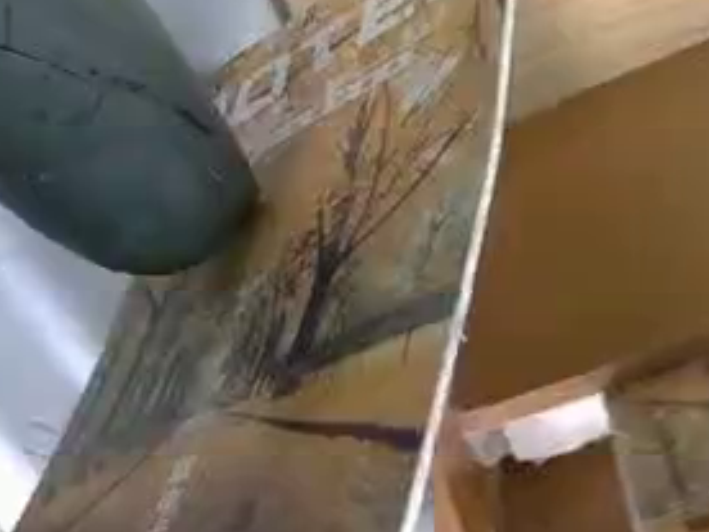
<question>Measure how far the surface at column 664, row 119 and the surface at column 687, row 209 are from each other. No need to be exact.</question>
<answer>~1 inch</answer>
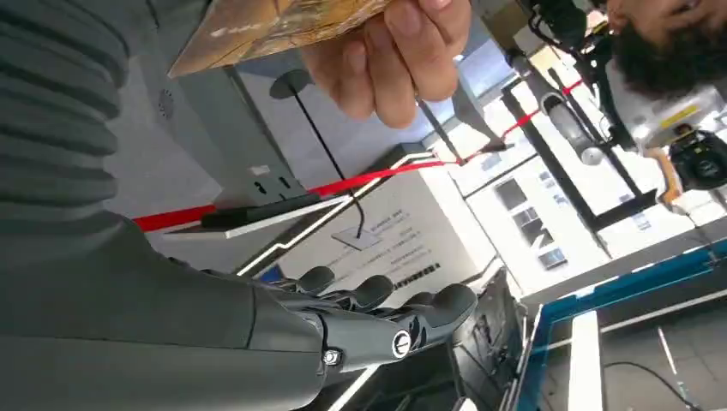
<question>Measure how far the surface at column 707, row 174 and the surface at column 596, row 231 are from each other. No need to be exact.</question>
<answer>~149 inches</answer>
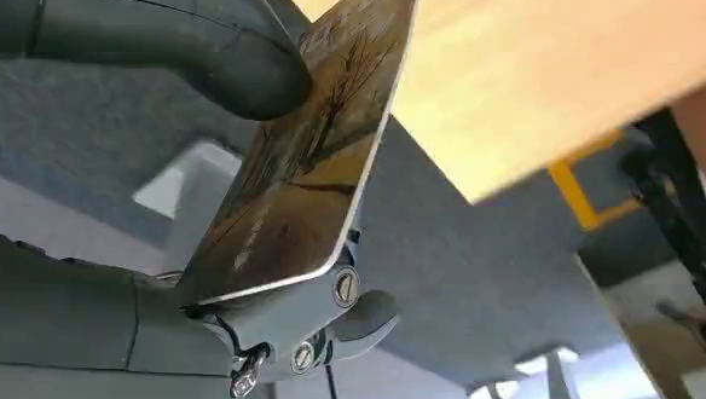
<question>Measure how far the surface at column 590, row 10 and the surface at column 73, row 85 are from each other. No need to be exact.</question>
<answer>~44 inches</answer>
